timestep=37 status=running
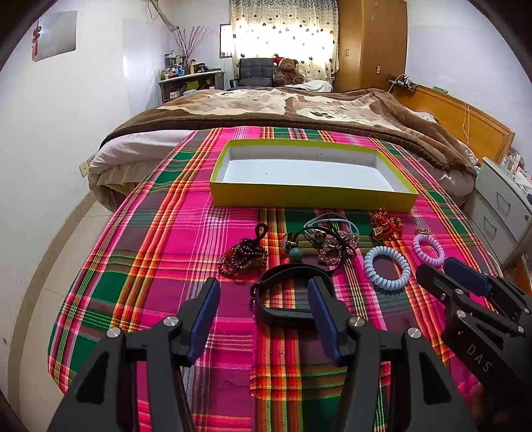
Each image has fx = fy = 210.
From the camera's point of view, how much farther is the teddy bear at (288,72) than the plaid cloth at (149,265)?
The gap is 1788 millimeters.
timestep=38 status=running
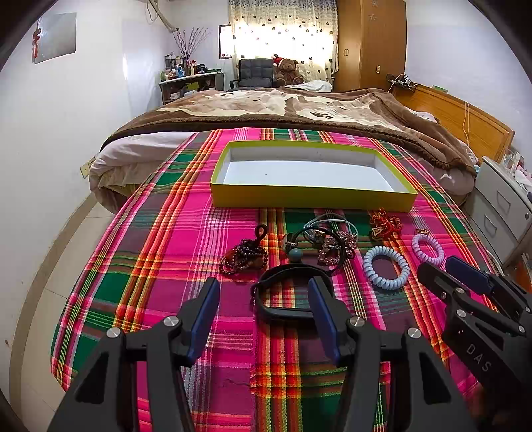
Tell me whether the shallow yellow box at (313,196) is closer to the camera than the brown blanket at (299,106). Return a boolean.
true
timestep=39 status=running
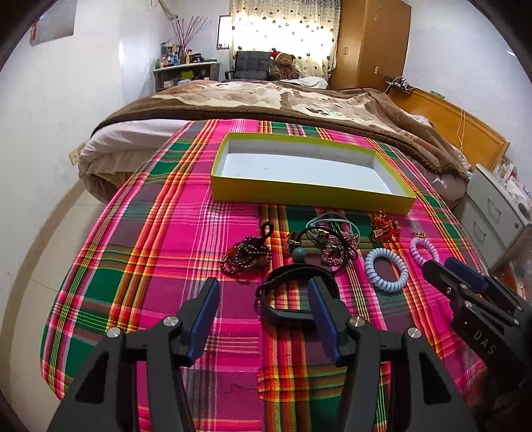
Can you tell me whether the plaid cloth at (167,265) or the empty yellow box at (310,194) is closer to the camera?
It looks like the plaid cloth is nearer.
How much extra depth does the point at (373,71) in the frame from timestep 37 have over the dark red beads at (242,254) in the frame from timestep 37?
Roughly 1183 millimeters.
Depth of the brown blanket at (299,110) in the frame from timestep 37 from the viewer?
Maybe 961 millimeters.
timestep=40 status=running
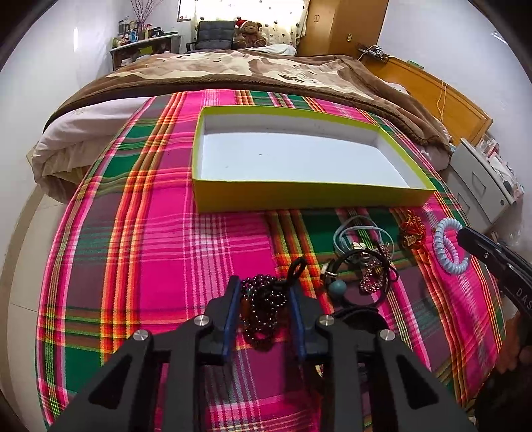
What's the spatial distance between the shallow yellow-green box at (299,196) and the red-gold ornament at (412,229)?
Roughly 118 millimeters.
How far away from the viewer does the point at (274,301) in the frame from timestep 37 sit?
I'd say 158 millimeters.
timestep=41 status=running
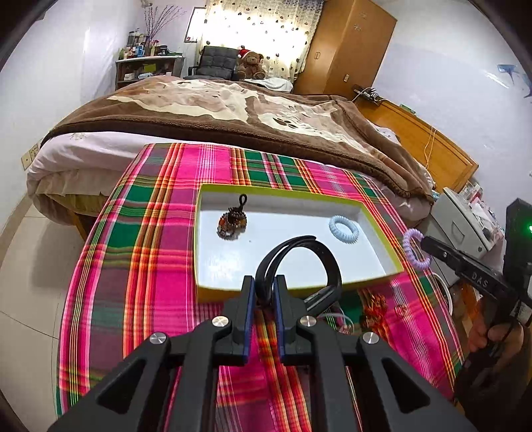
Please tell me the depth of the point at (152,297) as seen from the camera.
About 171 millimeters.
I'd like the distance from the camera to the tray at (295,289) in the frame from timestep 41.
185 millimeters or so.
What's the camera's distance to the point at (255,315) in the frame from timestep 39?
Maybe 147 millimeters.
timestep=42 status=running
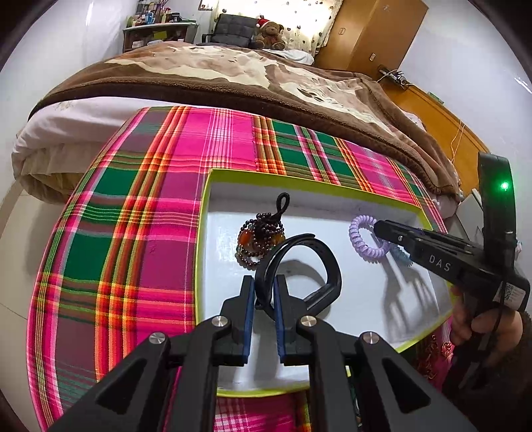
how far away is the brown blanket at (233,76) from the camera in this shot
568 millimeters or so.
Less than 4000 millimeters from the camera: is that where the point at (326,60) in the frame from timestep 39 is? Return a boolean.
true
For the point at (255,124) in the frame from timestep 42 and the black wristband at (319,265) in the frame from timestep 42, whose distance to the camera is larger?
Farther: the point at (255,124) in the frame from timestep 42
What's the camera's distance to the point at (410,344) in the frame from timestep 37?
About 55 millimeters.
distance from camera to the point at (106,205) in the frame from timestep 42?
Close to 136 millimeters.
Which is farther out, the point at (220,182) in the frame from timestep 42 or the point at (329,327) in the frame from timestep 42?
That's the point at (220,182) in the frame from timestep 42.
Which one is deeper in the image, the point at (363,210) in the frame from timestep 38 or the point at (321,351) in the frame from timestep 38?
The point at (363,210) in the frame from timestep 38 is farther.
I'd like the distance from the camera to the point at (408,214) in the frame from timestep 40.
Approximately 170 millimeters.
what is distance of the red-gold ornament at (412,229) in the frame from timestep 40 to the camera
About 158 millimeters.
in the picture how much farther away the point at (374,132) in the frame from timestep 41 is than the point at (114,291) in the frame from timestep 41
Depth difference is 900 millimeters.
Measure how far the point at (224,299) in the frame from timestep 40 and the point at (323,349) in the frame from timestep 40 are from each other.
Roughly 53 millimeters in a straight line.
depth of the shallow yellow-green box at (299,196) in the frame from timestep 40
159 millimeters or so.
